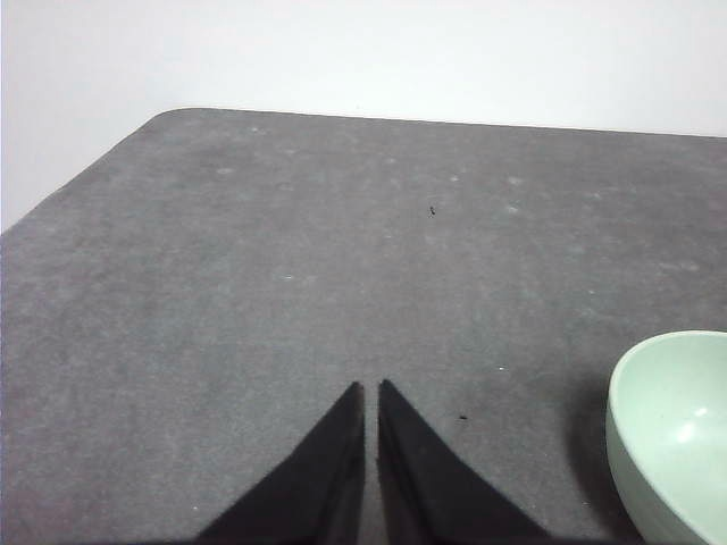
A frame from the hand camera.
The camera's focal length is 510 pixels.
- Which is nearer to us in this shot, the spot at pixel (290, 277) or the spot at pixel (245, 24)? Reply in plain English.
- Of the two, the spot at pixel (290, 277) and the spot at pixel (245, 24), the one nearest the camera is the spot at pixel (290, 277).
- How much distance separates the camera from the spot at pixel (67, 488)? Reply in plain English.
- The distance from the camera to the spot at pixel (67, 488) is 22.7cm.
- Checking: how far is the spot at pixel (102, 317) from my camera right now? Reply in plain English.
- Seen from the camera, the spot at pixel (102, 317) lies at a depth of 32.5cm.
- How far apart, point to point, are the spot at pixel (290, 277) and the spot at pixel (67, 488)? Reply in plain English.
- Measured in 3D, the distance from the spot at pixel (290, 277) to the spot at pixel (67, 488) is 18.7cm.
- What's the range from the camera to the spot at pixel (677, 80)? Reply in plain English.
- The camera depth at the spot at pixel (677, 80) is 67.1cm.
